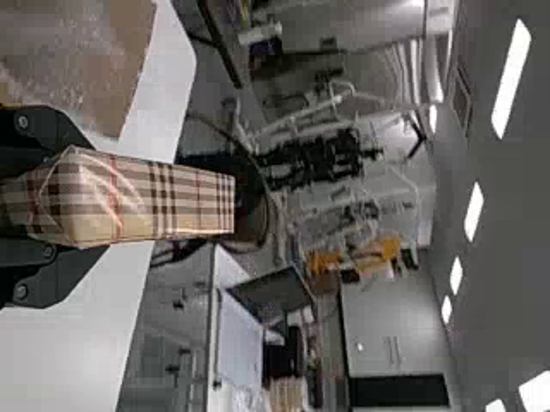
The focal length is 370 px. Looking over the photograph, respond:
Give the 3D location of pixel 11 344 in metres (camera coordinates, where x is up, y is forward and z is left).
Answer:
(-0.137, 0.356, 0.261)

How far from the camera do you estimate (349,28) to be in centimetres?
544.4

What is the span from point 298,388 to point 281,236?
3316 mm

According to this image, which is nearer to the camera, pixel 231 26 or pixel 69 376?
pixel 69 376

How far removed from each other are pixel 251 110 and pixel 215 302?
3613mm

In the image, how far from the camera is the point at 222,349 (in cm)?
105.5

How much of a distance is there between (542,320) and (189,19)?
14.512 ft

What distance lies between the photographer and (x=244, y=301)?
48.58 inches

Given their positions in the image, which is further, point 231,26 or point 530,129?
point 530,129

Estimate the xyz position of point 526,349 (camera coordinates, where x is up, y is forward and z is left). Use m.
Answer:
(-1.686, 4.473, -2.947)

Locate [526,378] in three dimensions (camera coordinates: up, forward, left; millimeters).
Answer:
(-2088, 4605, -3032)

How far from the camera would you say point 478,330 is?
251.81 inches

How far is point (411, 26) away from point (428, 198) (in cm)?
326.1

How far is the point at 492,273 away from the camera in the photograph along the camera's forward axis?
522.7 cm

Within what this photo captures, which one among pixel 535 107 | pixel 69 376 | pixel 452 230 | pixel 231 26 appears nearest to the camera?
pixel 69 376

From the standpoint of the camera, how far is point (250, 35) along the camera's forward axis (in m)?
1.63

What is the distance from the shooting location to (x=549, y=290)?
12.167 feet

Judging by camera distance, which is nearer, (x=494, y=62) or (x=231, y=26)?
(x=231, y=26)

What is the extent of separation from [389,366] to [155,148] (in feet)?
31.68

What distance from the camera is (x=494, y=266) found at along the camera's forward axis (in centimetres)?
513.3

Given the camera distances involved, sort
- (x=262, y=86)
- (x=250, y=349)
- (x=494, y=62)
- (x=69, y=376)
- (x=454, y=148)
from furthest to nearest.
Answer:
(x=454, y=148), (x=262, y=86), (x=494, y=62), (x=250, y=349), (x=69, y=376)

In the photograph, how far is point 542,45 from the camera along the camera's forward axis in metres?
3.10
